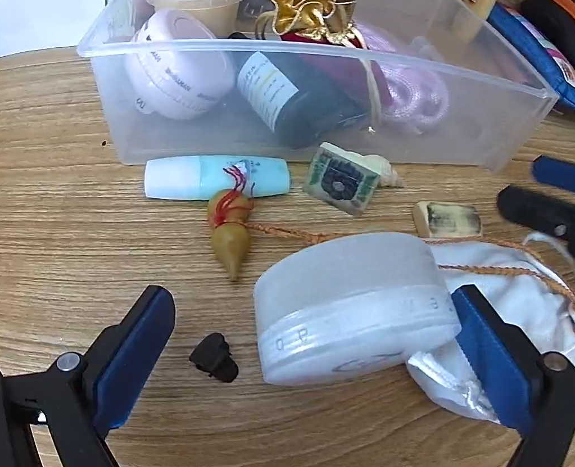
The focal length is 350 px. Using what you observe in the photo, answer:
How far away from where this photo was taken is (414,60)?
0.438 ft

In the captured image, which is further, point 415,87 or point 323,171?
point 323,171

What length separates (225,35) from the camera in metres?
0.198

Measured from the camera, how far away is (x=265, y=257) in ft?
0.513

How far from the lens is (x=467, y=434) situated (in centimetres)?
12.1

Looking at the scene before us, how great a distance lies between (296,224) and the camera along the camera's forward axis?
169 millimetres

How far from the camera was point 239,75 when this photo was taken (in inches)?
5.12

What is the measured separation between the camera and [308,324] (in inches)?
3.41

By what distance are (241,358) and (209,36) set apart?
168 millimetres

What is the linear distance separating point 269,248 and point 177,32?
11.6cm

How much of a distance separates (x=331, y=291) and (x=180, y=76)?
0.103 m

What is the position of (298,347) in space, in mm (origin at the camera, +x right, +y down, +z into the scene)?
(2, 29, 86)

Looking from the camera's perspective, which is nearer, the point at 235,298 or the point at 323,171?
the point at 235,298

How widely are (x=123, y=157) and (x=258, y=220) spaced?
0.079 m

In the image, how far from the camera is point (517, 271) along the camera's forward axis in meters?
0.109

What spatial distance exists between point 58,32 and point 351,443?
342mm

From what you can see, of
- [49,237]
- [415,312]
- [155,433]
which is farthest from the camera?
[49,237]

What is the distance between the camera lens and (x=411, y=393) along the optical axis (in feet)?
0.429

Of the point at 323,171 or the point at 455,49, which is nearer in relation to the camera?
the point at 323,171

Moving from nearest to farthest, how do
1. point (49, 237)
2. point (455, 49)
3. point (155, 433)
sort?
point (155, 433)
point (49, 237)
point (455, 49)

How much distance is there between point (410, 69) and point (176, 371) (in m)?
0.161

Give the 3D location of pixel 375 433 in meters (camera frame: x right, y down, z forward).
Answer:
(0.033, 0.082, 0.120)

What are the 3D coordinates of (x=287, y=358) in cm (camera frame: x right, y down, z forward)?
(0.0, 3.3, 8.7)
